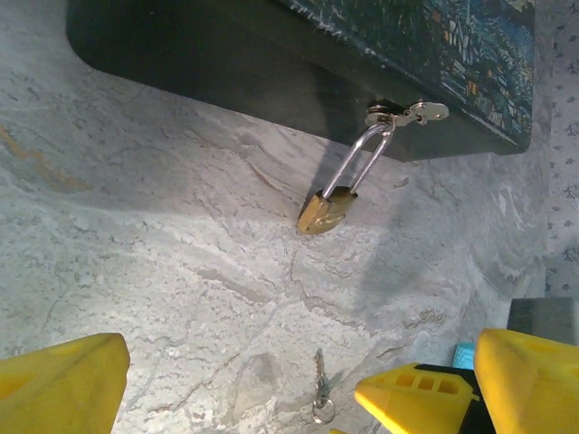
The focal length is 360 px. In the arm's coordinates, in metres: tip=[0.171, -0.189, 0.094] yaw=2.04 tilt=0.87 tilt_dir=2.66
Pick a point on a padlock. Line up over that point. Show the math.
Padlock: at (324, 210)
Spot straight below the gripper: (165, 301)
Error right in the picture: about 0.076 m
Error up in the picture: about 0.040 m
Picture right, in the arm's axes = (cos(yaw), sin(yaw)) = (cos(2.04), sin(2.04)) = (-0.452, 0.892)
Picture up, in the arm's axes = (-sin(yaw), cos(yaw)) = (-0.892, -0.452)
Move = error right * picture right + error up * picture up = 0.076 * (-0.452, 0.892) + 0.040 * (-0.892, -0.452) = (-0.070, 0.050) m
Goal = tip + move = (0.171, -0.189) + (-0.070, 0.050) = (0.101, -0.139) m
Distance to move = sqrt((-0.070)^2 + 0.050^2) = 0.086 m
Lined up to begin with (within 0.02 m)? 0.086 >= 0.02, so no
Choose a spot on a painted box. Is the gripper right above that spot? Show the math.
Painted box: at (271, 62)
Spot straight below the gripper: (165, 301)
Error right in the picture: about 0.012 m
Error up in the picture: about 0.087 m
Picture right, in the arm's axes = (cos(yaw), sin(yaw)) = (cos(2.04), sin(2.04)) = (-0.452, 0.892)
Picture up, in the arm's axes = (-sin(yaw), cos(yaw)) = (-0.892, -0.452)
Move = error right * picture right + error up * picture up = 0.012 * (-0.452, 0.892) + 0.087 * (-0.892, -0.452) = (-0.083, -0.029) m
Goal = tip + move = (0.171, -0.189) + (-0.083, -0.029) = (0.088, -0.218) m
Distance to move = sqrt((-0.083)^2 + (-0.029)^2) = 0.088 m
Lined up (within 0.02 m)? 0.088 >= 0.02, so no
